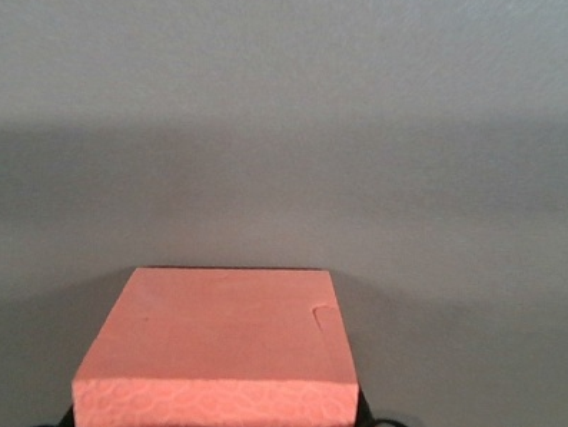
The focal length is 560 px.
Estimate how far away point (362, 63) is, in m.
0.159
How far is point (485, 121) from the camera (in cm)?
16.2
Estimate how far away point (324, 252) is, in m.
0.173
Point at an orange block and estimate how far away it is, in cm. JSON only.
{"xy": [218, 389], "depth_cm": 11.4}
